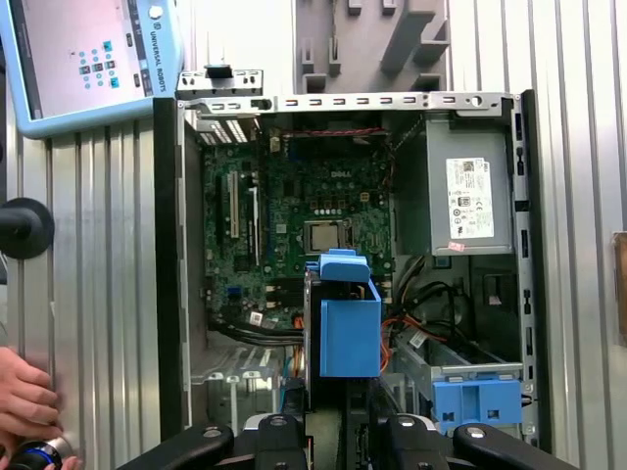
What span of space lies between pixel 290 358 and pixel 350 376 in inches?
13.63

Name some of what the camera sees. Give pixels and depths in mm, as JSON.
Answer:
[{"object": "disk", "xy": [348, 334], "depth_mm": 122}]

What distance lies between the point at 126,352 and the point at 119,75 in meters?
0.366

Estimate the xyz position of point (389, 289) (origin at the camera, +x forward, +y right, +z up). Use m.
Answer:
(0.501, 0.098, -0.065)

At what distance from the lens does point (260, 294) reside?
504mm

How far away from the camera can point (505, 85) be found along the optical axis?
540mm

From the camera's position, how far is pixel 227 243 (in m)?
0.506

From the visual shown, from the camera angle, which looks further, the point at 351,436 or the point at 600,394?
the point at 600,394

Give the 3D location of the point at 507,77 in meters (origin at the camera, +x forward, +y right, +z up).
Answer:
(0.541, 0.274, 0.228)

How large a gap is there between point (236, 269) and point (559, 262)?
44.3cm

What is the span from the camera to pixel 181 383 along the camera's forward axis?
351 millimetres

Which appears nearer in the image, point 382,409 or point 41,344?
point 382,409

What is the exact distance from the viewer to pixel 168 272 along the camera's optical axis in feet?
1.150

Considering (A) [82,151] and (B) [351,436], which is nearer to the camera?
(B) [351,436]

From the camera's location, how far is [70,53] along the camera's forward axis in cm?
50.5

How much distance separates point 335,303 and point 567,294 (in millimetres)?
539

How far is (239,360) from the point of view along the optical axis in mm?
424

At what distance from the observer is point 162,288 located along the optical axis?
13.77 inches
